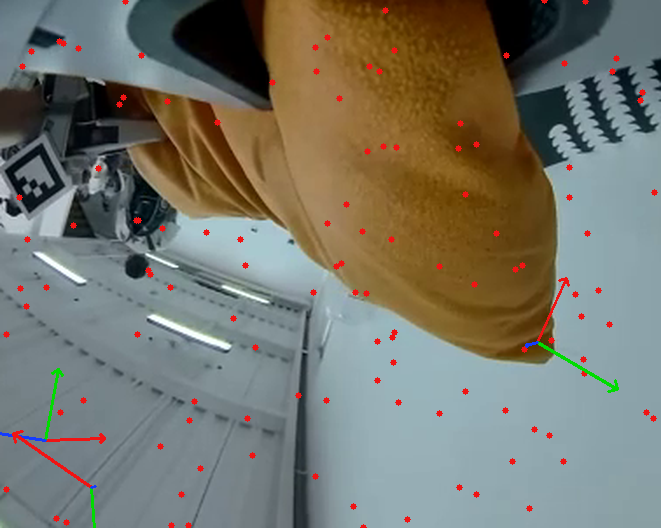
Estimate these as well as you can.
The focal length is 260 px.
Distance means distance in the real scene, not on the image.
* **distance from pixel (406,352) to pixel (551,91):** 89.5 cm
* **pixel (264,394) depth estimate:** 308.6 cm
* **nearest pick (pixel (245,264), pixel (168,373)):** pixel (168,373)
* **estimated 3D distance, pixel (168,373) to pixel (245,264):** 269.6 cm
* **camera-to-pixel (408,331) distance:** 96.5 cm
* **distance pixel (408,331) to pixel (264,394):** 272.9 cm
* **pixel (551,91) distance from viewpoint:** 33.5 cm
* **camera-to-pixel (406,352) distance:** 92.9 cm
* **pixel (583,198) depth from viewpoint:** 33.8 cm
